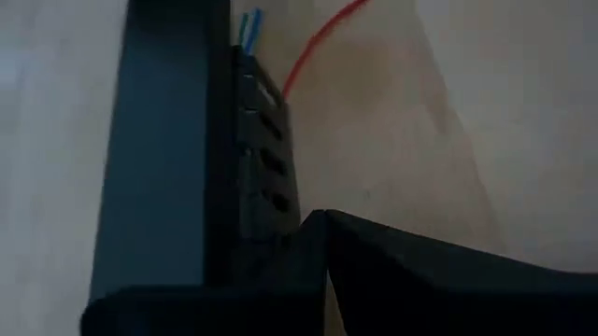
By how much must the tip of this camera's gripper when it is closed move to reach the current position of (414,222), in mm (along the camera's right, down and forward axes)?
(32, 0, 1)

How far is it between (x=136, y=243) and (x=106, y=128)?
0.131 m

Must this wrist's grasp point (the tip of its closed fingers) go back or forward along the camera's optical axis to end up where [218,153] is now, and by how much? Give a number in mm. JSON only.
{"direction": "back", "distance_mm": 25}

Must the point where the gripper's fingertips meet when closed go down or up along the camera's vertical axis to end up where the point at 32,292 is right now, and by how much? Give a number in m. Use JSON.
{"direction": "down", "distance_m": 0.047}

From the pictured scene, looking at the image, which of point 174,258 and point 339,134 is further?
point 339,134

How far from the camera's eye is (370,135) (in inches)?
4.93

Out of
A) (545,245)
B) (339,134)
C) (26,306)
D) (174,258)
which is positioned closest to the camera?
(174,258)

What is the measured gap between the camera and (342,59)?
0.457 ft

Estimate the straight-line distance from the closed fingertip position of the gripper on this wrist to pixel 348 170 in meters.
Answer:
0.026

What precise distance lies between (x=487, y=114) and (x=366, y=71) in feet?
0.168

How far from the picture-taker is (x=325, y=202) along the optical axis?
4.87 inches

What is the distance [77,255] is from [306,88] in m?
0.149

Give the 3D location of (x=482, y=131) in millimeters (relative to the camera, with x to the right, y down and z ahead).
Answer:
(68, -15, 112)

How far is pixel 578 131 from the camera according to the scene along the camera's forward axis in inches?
4.02

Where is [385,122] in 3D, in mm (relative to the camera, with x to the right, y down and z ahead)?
(35, -20, 125)

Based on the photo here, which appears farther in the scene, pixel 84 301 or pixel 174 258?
pixel 84 301

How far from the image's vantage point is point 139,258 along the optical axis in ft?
0.253

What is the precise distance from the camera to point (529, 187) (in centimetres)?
10.2

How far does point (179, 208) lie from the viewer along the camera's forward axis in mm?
78

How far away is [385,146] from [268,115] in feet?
0.158

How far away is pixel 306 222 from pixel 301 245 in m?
0.017

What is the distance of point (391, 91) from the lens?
0.128 m

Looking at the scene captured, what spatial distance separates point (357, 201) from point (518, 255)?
0.183 feet

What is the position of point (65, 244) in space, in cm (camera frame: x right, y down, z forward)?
(-12.9, 4.0, 16.4)

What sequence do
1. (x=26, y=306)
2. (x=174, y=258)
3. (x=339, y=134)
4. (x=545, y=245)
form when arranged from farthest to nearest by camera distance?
(x=26, y=306)
(x=339, y=134)
(x=545, y=245)
(x=174, y=258)

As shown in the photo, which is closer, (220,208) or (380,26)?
(220,208)

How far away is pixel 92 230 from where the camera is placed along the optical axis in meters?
0.160
